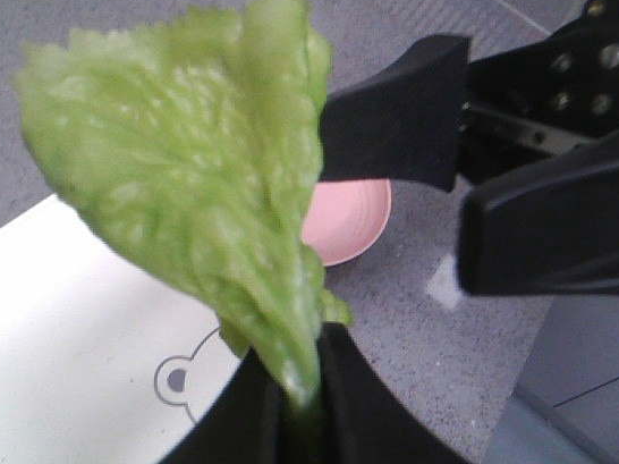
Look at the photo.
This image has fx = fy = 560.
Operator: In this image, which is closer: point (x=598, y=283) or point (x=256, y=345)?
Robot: point (x=256, y=345)
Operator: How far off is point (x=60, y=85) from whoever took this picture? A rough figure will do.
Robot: 10 cm
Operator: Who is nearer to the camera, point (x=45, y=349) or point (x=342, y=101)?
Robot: point (x=342, y=101)
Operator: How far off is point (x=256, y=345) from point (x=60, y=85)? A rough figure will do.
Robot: 6 cm
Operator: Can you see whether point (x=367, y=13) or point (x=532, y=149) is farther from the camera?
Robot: point (x=367, y=13)
